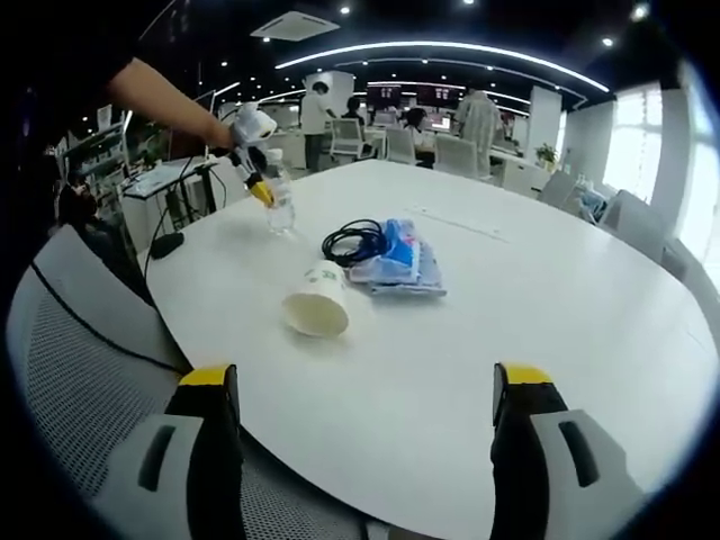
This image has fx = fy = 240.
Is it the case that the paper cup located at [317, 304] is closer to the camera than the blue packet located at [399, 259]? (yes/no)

Yes

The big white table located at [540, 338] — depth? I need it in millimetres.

Roughly 261 mm

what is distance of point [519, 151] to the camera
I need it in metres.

Roughly 4.183 m

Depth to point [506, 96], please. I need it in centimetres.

Roughly 379.5 cm

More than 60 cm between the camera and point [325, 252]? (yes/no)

No

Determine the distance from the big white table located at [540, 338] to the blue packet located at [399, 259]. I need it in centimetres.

Roughly 24.4 cm

